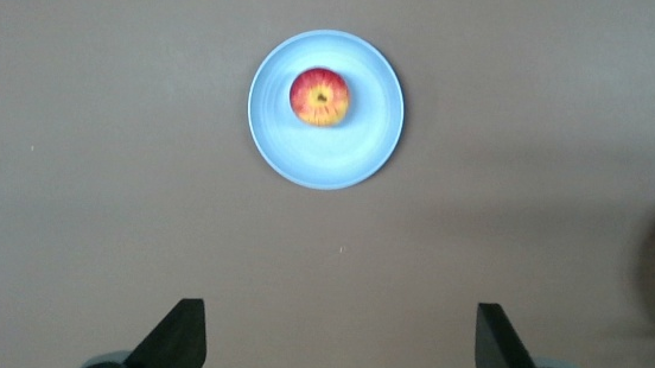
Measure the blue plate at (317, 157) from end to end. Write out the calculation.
Actual span ≈ 20.5 cm
Endpoints: (325, 30), (325, 189)
Span in pixels = 189 − 30 = 159 px
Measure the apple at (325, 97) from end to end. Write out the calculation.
Actual span ≈ 7.0 cm
Endpoints: (290, 97), (349, 97)
Span in pixels = 349 − 290 = 59 px
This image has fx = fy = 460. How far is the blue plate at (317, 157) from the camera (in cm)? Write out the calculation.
Distance from the camera = focal length × actual span ÷ span in pixels = 460 × 20.5 ÷ 159 = 59.3 cm
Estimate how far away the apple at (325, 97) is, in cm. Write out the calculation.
Distance from the camera = focal length × actual span ÷ span in pixels = 460 × 7.0 ÷ 59 = 54.6 cm
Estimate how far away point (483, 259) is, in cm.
62.2
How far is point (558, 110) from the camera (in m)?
0.596
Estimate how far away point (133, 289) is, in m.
0.655
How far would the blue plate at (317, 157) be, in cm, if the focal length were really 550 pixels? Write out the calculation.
Distance from the camera = focal length × actual span ÷ span in pixels = 550 × 20.5 ÷ 159 = 70.9 cm
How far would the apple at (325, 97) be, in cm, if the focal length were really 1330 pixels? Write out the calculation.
Distance from the camera = focal length × actual span ÷ span in pixels = 1330 × 7.0 ÷ 59 = 157.8 cm
